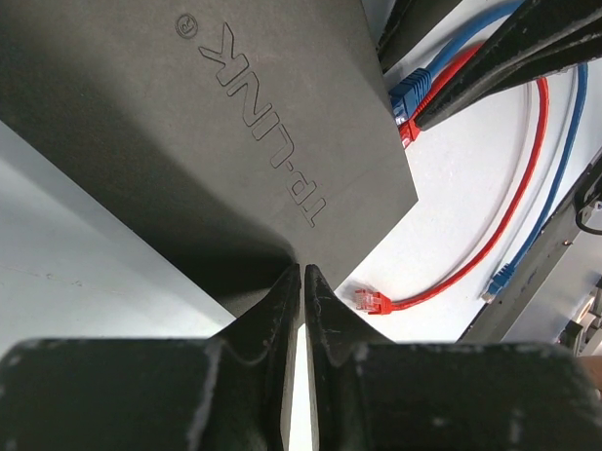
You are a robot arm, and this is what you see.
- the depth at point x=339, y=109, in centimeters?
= 12.9
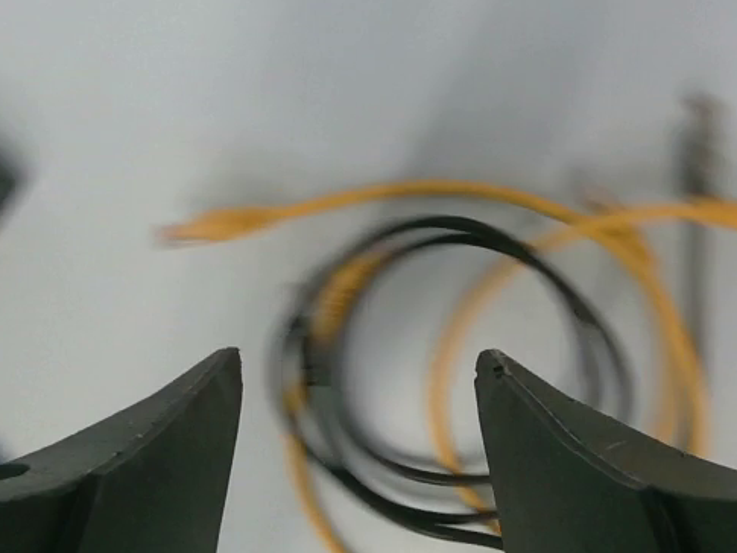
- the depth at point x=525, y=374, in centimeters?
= 12.2
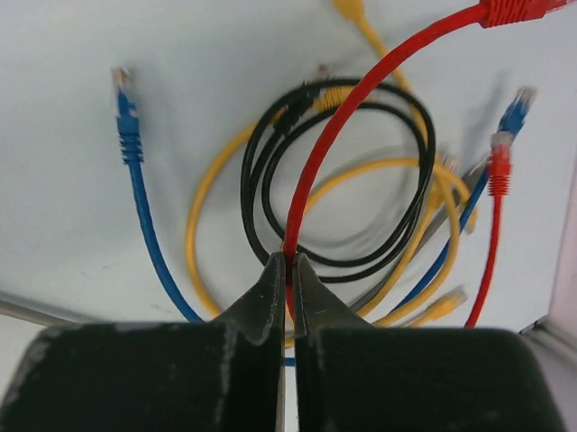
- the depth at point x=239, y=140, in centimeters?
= 20.2
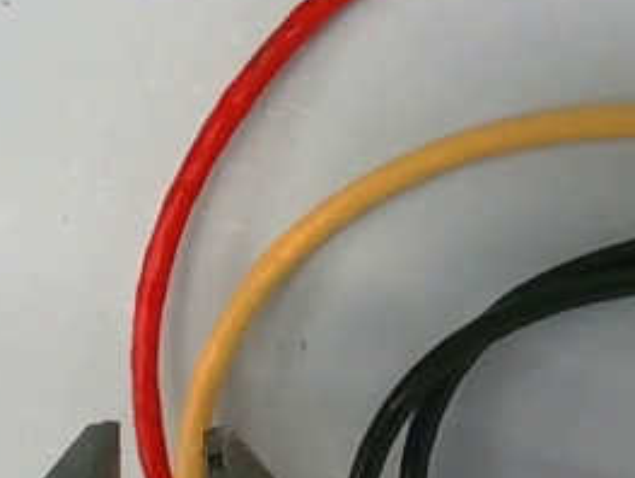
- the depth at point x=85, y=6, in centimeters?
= 18.5
